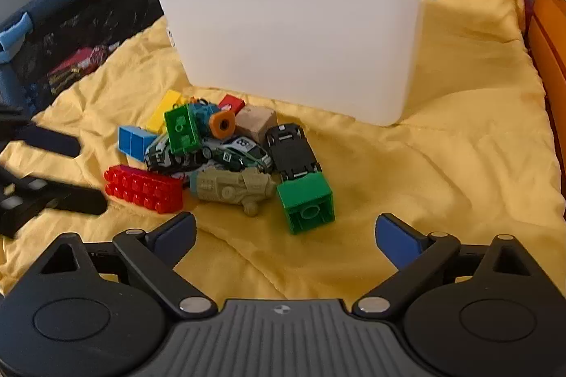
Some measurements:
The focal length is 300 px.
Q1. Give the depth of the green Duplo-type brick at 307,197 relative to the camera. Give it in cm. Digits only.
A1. 18

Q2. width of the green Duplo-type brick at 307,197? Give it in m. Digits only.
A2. 0.03

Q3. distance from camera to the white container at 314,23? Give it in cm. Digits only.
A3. 21

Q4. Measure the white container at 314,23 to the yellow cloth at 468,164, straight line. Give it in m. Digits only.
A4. 0.16

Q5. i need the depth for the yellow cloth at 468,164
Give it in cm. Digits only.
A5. 21

